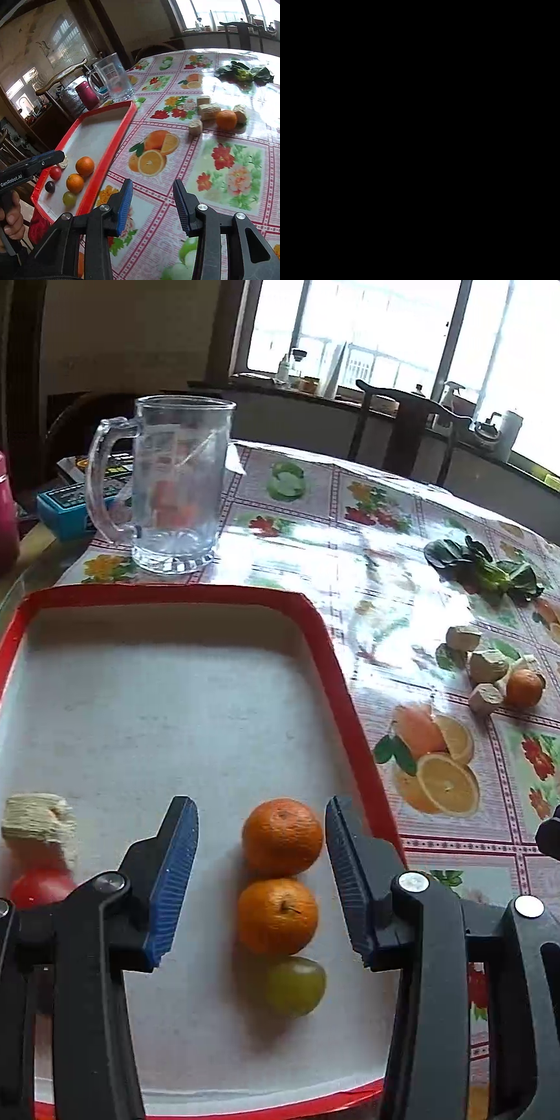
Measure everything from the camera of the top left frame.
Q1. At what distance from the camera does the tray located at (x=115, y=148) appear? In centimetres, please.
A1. about 23.3cm

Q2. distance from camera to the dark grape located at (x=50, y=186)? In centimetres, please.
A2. about 23.1cm

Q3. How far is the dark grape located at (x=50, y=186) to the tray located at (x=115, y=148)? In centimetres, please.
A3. about 17.8cm

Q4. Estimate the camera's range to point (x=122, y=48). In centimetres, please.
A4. about 149.8cm

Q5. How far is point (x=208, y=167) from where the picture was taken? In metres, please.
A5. about 0.152m

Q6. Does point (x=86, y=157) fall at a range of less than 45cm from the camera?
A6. yes

